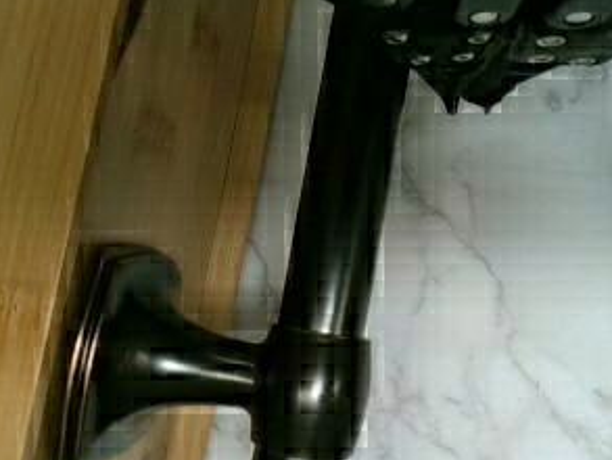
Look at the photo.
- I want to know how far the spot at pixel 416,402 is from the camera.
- 222 mm.
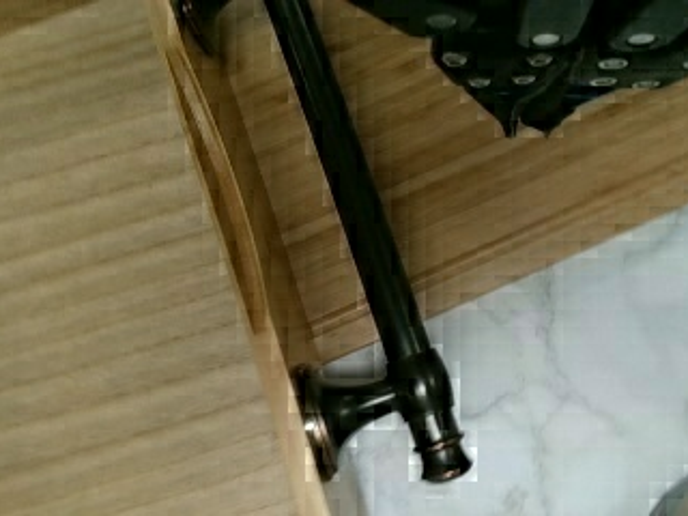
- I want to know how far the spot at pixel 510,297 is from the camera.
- 370 mm.
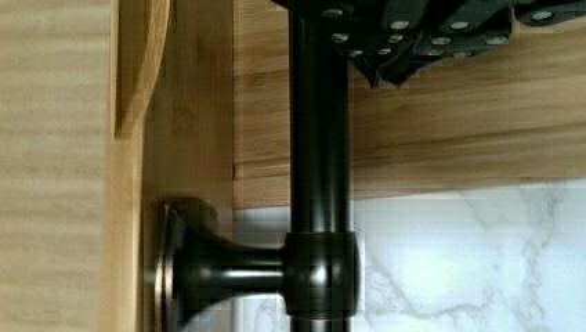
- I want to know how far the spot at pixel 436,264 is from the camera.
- 207 mm.
